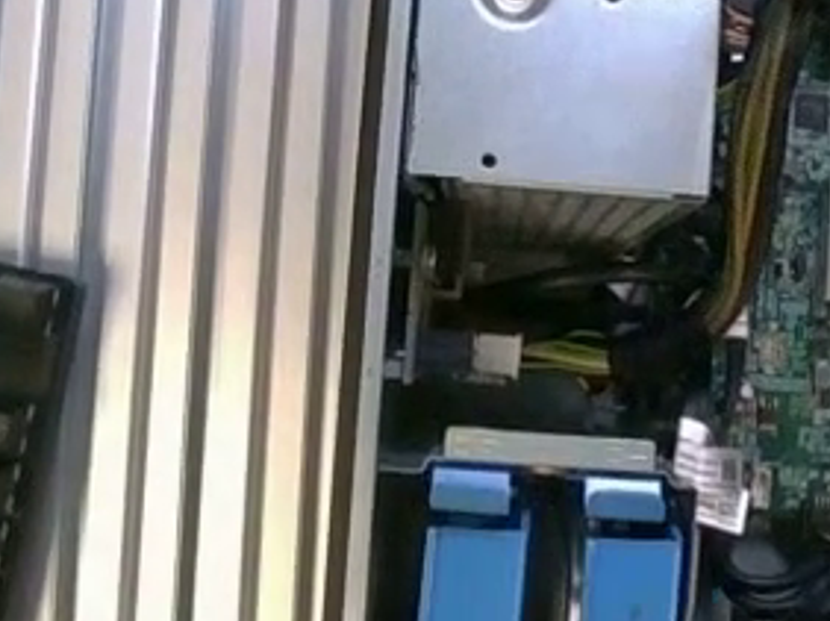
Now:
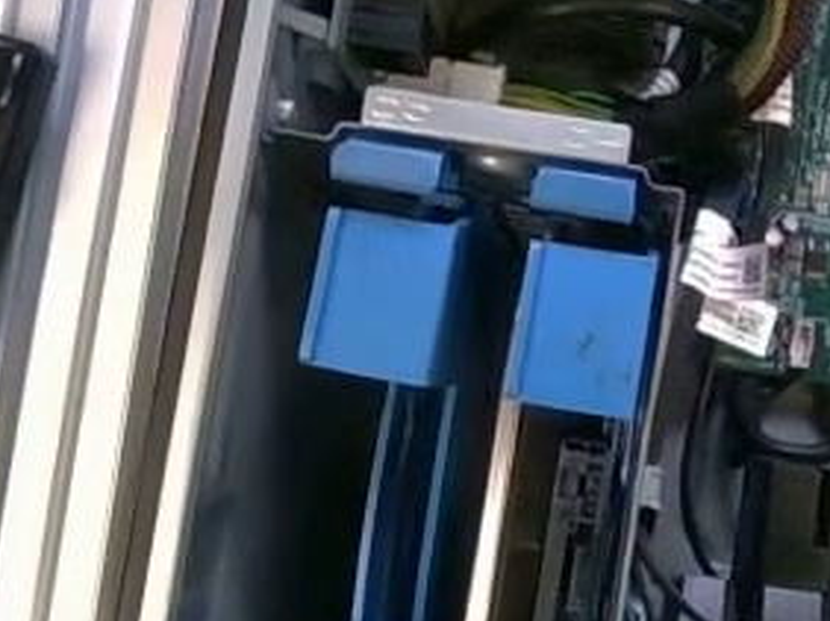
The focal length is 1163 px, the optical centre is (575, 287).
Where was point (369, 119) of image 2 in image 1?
[450, 453]
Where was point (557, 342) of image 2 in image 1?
[612, 614]
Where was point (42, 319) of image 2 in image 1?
[92, 513]
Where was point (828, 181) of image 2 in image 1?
[772, 345]
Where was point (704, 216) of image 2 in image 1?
[686, 424]
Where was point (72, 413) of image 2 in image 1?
[128, 593]
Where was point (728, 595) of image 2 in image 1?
out of view
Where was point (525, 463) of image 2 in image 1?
out of view
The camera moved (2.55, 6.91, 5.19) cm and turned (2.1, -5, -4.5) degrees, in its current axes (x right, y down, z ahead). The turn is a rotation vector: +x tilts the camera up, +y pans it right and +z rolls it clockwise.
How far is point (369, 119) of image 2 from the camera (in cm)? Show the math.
Match in image 1: (450, 453)
Lens distortion: small
With the camera's turn undone = (450, 453) rotated by (-2.1, 5, 4.5) degrees = (537, 489)
Disparity in y = 489 - 119 = 370 px
Pixels from centre = 489 - 287 = 202 px
Depth = (focal length * move down - pixels from centre * move ahead) / disparity = (1163 * 6.91 - 202 * 5.19) / 370 = (8036.33 - 1048.38) / 370 = 6987.95 / 370 = 18.9 cm
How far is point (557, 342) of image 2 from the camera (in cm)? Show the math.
Match in image 1: (612, 614)
Lens distortion: small
With the camera's turn undone = (612, 614) rotated by (-2.1, 5, 4.5) degrees = (687, 668)
Disparity in y = 668 - 342 = 326 px
Pixels from centre = 668 - 287 = 381 px
Depth = (focal length * move down - pixels from centre * move ahead) / disparity = (1163 * 6.91 - 381 * 5.19) / 326 = (8036.33 - 1977.39) / 326 = 6058.94 / 326 = 18.6 cm
